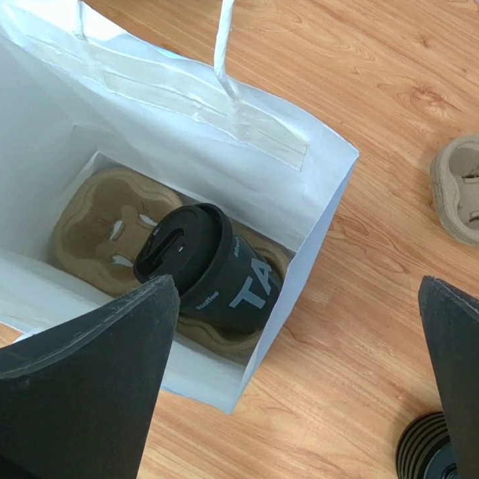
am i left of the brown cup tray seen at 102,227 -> No.
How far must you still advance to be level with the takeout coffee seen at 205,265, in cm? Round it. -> 10 cm.
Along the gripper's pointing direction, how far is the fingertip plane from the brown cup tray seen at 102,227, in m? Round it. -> 0.18 m.
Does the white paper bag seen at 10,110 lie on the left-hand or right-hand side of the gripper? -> Left.
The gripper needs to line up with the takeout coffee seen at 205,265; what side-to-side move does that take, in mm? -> Left by 68 mm.
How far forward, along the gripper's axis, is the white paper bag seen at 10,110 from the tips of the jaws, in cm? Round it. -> 15 cm.
